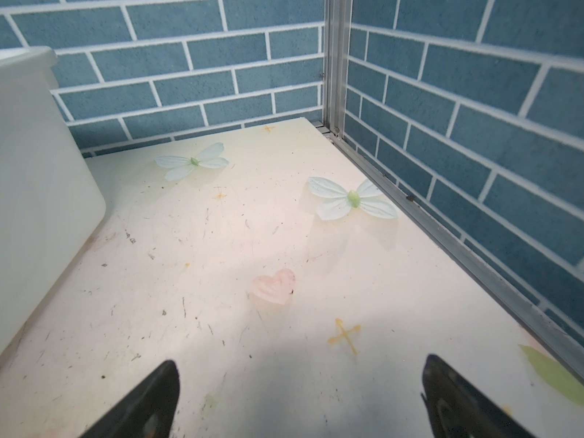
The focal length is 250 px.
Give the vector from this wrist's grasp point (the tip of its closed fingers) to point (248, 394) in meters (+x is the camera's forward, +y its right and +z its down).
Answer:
(0.056, -0.028, 0.047)

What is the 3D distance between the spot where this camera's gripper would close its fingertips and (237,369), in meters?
0.085

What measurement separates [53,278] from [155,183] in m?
0.157

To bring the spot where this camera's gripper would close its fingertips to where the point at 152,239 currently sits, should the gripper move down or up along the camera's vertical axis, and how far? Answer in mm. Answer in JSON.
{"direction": "up", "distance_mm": 34}

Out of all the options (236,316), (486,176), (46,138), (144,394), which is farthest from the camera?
(486,176)

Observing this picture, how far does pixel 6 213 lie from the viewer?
17.0 cm

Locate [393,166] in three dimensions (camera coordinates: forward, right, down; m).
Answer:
(0.386, 0.160, -0.076)

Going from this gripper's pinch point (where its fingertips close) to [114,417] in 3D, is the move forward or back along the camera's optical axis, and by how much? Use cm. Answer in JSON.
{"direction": "back", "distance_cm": 2.6}

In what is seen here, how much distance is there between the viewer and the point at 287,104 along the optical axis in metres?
0.478

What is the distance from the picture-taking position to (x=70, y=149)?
9.09 inches

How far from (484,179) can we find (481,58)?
106 mm

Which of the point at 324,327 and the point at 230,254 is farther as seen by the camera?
the point at 230,254

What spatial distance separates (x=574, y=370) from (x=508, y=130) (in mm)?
180

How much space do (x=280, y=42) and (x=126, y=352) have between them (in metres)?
0.446

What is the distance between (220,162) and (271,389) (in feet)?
0.974

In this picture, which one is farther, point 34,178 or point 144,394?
point 34,178

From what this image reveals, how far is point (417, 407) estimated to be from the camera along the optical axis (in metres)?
0.137

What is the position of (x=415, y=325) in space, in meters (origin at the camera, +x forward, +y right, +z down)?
(0.173, 0.089, 0.072)

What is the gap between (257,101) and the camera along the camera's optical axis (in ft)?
1.500

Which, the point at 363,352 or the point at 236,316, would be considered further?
the point at 236,316

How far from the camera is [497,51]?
0.218 m

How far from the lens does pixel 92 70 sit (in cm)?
36.2

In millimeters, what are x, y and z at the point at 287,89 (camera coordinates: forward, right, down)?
(464, -7, -221)

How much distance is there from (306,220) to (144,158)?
0.943 feet

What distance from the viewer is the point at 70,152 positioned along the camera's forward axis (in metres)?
0.230

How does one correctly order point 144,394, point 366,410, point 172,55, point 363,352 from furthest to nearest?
1. point 172,55
2. point 363,352
3. point 366,410
4. point 144,394

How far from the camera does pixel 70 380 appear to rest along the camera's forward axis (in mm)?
158
